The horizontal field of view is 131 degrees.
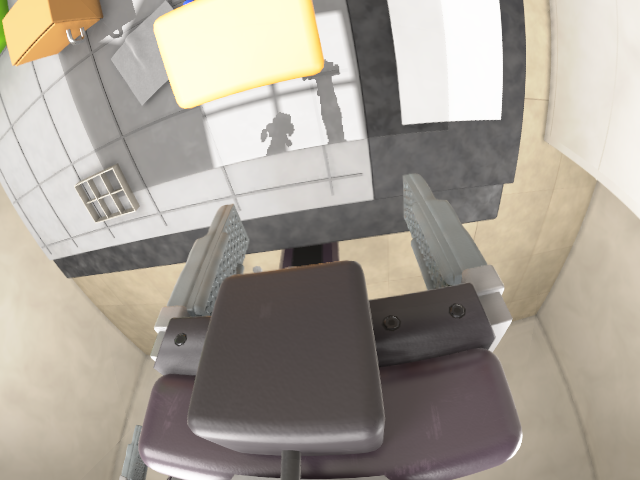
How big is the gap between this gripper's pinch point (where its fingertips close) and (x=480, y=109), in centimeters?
51.3

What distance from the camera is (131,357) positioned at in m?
2.587

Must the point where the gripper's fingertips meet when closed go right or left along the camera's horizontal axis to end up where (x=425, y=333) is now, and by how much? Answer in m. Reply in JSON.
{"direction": "right", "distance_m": 0.025}

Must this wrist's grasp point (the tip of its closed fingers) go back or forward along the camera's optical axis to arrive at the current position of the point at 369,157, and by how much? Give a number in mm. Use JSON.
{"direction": "forward", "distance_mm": 397}

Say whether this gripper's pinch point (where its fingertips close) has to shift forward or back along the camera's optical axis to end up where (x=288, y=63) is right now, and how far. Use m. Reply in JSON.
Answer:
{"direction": "back", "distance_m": 0.018}

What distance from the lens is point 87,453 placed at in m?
1.461

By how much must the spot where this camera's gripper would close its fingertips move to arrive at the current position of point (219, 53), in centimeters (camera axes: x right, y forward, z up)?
(-5.9, -2.5, 9.2)

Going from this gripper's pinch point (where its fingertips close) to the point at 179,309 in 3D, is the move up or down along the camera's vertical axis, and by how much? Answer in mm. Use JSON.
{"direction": "down", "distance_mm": 44}

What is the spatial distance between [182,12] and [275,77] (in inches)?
2.93

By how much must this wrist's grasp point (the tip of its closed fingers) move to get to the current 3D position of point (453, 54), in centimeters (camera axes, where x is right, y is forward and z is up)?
(24.8, 24.2, 32.7)

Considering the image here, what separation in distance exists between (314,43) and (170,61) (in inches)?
3.52

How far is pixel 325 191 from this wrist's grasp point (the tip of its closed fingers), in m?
0.457

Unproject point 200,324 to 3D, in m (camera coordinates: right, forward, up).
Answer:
(-0.036, 0.077, -0.026)

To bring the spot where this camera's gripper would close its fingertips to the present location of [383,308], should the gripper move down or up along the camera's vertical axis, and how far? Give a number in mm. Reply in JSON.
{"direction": "down", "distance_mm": 36}

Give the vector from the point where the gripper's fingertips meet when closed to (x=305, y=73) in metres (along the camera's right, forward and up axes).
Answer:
(-0.009, -0.012, 0.081)

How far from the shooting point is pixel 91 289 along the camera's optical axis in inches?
81.24

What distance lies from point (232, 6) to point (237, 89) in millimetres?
53

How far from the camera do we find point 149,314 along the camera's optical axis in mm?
2245

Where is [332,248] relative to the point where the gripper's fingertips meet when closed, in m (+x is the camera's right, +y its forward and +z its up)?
(0.050, 0.970, -0.052)

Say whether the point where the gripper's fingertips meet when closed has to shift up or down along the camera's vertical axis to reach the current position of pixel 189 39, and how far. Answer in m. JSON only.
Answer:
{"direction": "up", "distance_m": 0.102}
